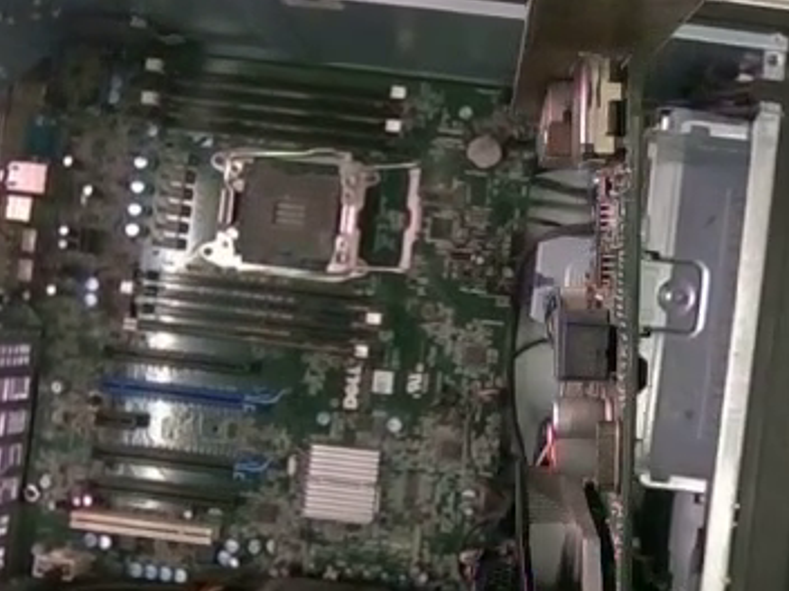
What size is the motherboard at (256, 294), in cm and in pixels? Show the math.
True size ~ 30.9 cm
Opposite edges: (235, 570), (275, 61)
Size in the image = sqrt((275 - 235)**2 + (570 - 61)**2) = 511 px
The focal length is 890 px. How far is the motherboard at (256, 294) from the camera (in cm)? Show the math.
Distance from the camera = focal length * true size / size in the image = 890 * 30.9 / 511 = 53.8 cm
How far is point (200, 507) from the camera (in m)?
0.532
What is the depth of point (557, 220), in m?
0.549
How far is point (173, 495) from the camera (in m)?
0.533
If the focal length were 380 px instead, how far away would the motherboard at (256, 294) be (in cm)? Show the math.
Distance from the camera = focal length * true size / size in the image = 380 * 30.9 / 511 = 23.0 cm
